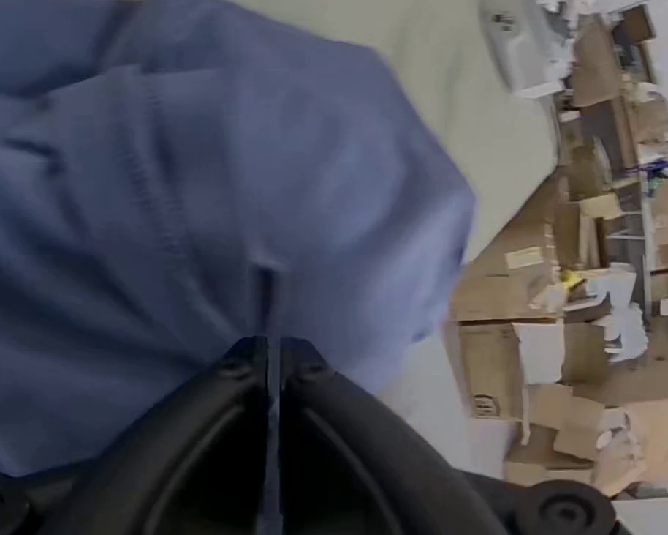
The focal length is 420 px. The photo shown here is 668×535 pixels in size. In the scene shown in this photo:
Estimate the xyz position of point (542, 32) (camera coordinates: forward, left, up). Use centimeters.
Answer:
(52.7, -34.0, 34.0)

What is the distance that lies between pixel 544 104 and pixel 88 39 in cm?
87.2

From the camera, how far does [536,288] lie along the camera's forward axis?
1184 millimetres

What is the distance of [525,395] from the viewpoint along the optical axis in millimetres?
1398

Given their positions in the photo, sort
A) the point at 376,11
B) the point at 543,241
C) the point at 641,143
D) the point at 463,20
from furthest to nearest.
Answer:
the point at 641,143 → the point at 543,241 → the point at 463,20 → the point at 376,11

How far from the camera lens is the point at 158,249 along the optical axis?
10.0 cm

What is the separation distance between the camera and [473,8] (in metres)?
0.49

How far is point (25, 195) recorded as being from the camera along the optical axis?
0.09m

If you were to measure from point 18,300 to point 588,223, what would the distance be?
1.44 meters

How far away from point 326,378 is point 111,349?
63mm

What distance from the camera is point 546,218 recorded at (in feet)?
3.70

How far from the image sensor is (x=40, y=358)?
9.4 centimetres

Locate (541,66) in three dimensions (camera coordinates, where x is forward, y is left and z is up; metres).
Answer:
(0.543, -0.332, 0.288)

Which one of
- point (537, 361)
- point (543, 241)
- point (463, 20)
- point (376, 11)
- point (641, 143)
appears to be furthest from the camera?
point (641, 143)

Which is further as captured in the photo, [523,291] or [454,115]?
[523,291]

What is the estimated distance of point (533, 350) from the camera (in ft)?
4.95

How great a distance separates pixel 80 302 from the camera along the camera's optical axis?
0.328 ft

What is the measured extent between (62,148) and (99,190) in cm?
1.5

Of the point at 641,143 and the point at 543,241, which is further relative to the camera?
the point at 641,143

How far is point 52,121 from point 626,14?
2.95 metres

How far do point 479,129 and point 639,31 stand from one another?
8.378 feet

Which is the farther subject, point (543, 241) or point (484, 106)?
point (543, 241)

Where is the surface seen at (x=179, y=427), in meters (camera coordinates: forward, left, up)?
(0.071, 0.027, -0.031)
